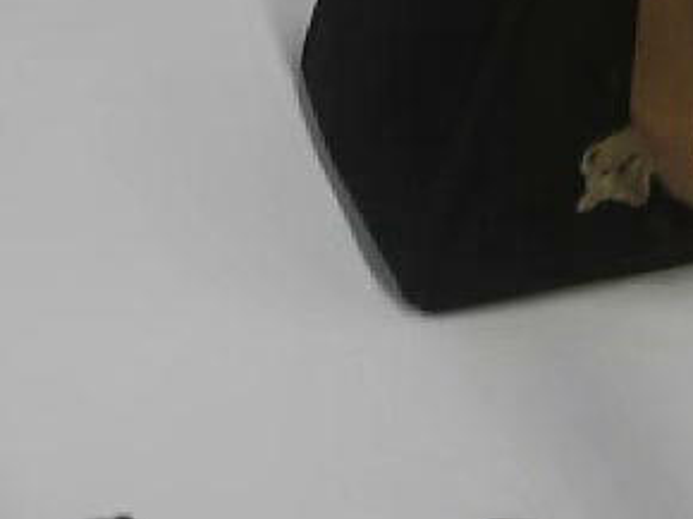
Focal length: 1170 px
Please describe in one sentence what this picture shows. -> The picture shows a black, angular object at the upper right, with a small crumpled beige item and part of a smooth brown object against it, over a plain light grey surface.
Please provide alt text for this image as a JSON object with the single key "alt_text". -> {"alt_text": "Blurry close view of a black angular shape, a crumpled beige piece and a partly visible brown object on a pale grey surface"}
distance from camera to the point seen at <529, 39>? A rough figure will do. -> About 12 inches
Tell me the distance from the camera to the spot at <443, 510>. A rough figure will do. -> About 13 inches
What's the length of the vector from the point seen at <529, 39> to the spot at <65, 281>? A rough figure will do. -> About 6 inches
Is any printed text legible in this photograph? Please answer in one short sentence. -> No, there is no legible printed text in the photograph.
